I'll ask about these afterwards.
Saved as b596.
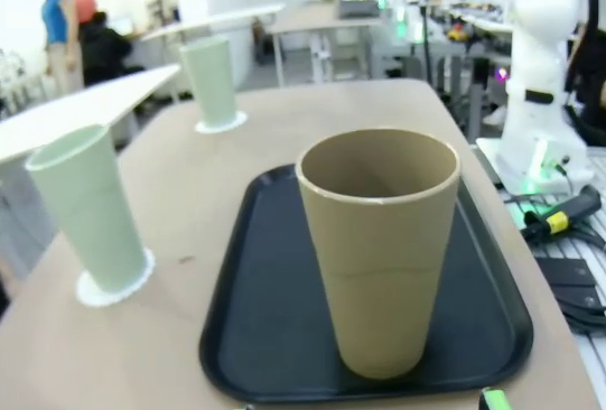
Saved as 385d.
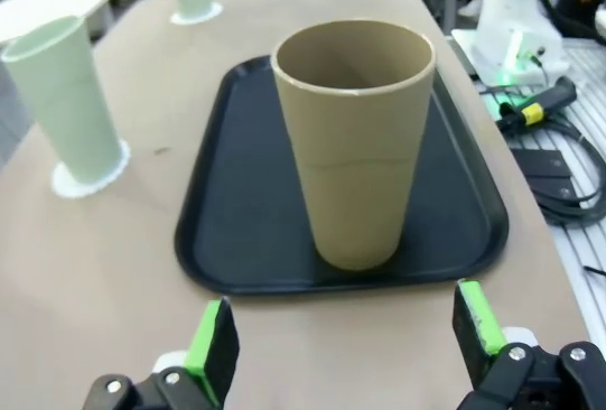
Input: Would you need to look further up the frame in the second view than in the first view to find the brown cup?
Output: yes
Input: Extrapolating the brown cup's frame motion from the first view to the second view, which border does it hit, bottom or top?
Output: top
